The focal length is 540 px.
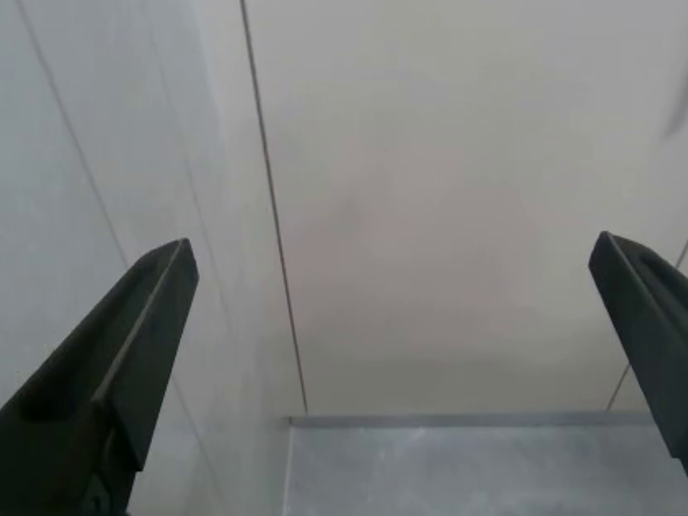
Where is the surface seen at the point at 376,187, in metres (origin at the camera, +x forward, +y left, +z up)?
(0.507, -0.031, 0.066)

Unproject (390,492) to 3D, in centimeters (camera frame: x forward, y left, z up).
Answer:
(75.8, -6.7, -33.7)

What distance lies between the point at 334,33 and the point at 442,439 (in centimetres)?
61.4

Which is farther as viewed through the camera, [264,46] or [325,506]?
[325,506]

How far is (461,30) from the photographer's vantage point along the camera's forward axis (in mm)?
413

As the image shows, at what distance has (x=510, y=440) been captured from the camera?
0.800 meters

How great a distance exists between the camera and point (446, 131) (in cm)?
46.9

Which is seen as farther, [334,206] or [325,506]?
[325,506]

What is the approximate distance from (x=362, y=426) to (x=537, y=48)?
0.595 meters

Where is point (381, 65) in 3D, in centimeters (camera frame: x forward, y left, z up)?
(43.2, -3.0, 15.2)

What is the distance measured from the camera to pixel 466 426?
822mm

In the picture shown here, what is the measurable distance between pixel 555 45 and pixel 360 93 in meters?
0.156

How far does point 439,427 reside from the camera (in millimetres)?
823

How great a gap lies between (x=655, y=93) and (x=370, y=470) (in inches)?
23.70

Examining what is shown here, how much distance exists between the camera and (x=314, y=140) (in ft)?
1.563

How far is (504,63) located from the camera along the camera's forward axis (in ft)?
1.408

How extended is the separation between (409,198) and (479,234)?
0.087 meters

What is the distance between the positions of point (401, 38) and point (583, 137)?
0.603 ft

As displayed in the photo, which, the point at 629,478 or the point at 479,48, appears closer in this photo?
the point at 479,48

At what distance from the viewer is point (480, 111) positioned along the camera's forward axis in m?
0.456

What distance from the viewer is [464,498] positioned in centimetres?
74.8
